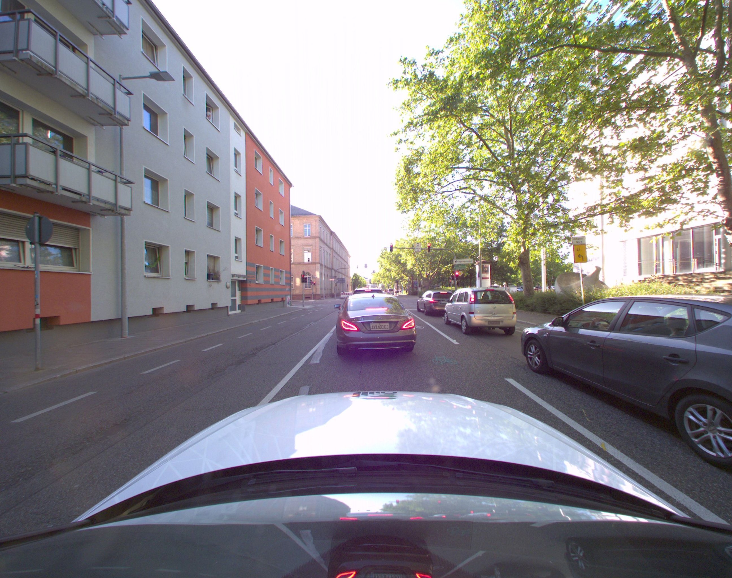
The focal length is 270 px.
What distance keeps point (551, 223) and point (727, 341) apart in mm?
21214

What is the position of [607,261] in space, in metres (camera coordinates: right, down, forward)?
(22.23, -2.40, 25.78)

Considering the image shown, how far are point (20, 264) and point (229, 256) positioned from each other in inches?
367

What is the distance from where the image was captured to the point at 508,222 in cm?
1641

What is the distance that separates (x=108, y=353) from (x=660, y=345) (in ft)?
35.2

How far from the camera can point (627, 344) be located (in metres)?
3.17

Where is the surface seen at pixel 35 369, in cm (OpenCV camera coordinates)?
(-690, 166, 564)

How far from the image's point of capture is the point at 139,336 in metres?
9.50

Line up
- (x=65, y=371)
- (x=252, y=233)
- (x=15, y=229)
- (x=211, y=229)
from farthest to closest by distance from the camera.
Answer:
(x=252, y=233) > (x=211, y=229) > (x=15, y=229) > (x=65, y=371)

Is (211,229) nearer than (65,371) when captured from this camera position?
No

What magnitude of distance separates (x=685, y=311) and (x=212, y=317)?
54.7 ft

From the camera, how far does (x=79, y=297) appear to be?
25.9 feet

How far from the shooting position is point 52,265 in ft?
24.9

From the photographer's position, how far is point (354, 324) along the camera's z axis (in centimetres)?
583

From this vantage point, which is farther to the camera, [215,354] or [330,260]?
[330,260]

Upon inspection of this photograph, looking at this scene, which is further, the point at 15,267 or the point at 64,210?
the point at 64,210

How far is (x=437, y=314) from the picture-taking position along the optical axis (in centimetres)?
1600

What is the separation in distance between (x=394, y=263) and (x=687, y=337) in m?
70.9

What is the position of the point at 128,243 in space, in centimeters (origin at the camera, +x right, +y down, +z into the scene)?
(-843, -150, 951)

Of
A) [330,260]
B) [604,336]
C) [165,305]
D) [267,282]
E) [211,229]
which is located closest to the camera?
[604,336]

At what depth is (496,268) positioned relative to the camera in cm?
4908

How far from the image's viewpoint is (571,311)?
4.36 meters

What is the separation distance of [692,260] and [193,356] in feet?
95.9
